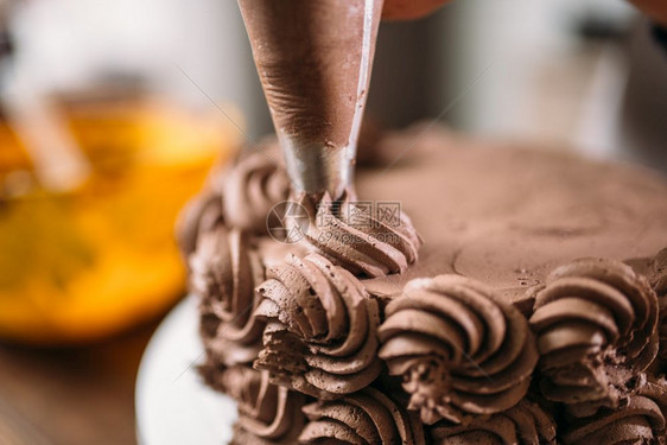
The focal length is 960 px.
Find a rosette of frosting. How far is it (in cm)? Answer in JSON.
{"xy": [594, 334], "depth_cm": 24.1}
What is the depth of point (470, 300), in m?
0.245
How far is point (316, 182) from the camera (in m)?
0.265
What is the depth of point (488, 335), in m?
0.245
